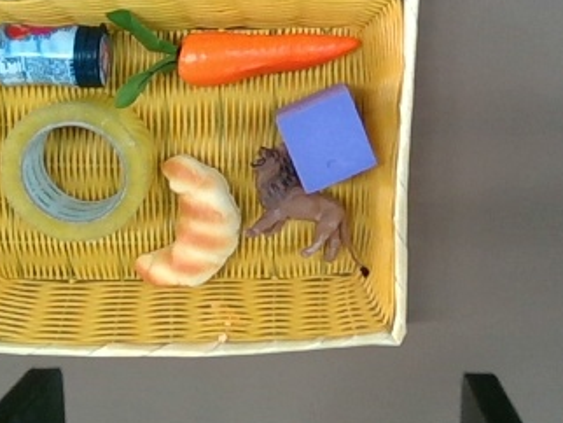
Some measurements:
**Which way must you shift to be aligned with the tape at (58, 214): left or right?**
left

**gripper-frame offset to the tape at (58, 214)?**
Left by 188 mm; down by 40 mm; forward by 370 mm.

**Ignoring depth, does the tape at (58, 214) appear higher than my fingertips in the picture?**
Yes.

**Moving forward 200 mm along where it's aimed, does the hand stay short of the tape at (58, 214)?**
Yes.

